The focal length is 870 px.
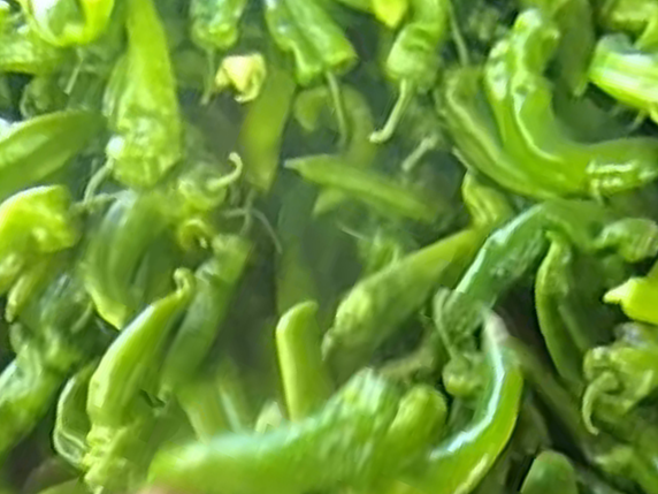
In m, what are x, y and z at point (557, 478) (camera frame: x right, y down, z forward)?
(0.149, 0.152, 0.579)

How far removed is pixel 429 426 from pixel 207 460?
0.178 m

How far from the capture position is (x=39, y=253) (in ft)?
2.233

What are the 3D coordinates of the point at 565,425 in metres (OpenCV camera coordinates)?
(0.173, 0.132, 0.655)

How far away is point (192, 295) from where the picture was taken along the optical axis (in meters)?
0.666

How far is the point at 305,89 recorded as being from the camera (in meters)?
0.775

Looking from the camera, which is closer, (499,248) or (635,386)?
(635,386)

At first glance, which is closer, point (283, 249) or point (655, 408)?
point (655, 408)

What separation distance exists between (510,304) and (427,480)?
0.622ft

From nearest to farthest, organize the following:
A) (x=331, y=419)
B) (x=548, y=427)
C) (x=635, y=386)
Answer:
1. (x=331, y=419)
2. (x=635, y=386)
3. (x=548, y=427)

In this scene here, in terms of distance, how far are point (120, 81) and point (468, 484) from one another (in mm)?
443

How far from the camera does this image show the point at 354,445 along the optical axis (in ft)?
1.690

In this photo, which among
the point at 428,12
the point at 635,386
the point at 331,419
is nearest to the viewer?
the point at 331,419

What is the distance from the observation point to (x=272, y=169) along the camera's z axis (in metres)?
0.738

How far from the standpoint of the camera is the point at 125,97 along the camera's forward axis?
72.1 cm

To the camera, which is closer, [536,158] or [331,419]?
[331,419]

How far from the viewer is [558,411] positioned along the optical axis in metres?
0.662

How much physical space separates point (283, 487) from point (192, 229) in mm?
262

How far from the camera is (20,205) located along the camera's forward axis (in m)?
0.655

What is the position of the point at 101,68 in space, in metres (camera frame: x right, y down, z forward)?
(-0.206, -0.160, 0.784)

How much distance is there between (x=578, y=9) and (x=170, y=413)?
1.508 ft

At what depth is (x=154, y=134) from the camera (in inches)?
26.76

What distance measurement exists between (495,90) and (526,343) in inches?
7.68
